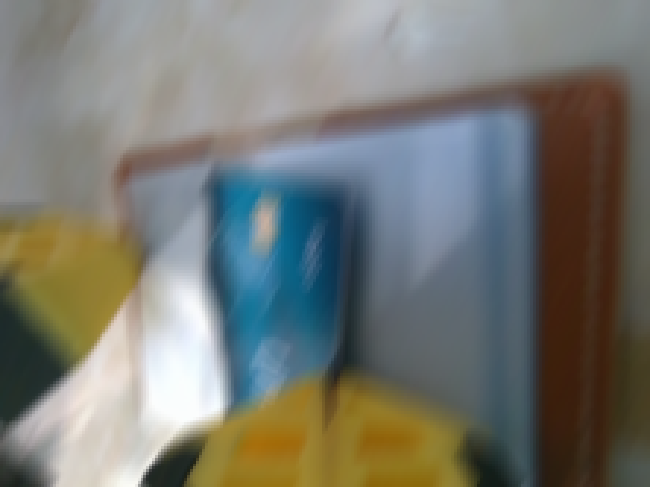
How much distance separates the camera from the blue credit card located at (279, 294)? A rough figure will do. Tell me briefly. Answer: 10 centimetres or so.
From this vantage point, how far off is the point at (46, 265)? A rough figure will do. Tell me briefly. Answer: Around 11 centimetres.
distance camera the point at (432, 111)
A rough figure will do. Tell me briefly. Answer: 8 centimetres, roughly.
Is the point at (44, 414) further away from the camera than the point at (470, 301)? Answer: yes
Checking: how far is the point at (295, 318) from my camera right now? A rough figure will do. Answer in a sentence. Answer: The camera is 10 centimetres from the point at (295, 318).
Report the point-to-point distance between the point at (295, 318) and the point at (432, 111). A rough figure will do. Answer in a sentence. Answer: I get 6 centimetres.
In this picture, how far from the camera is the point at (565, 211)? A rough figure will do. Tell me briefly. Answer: Maybe 7 centimetres.
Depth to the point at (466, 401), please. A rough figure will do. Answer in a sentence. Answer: That's 8 centimetres.
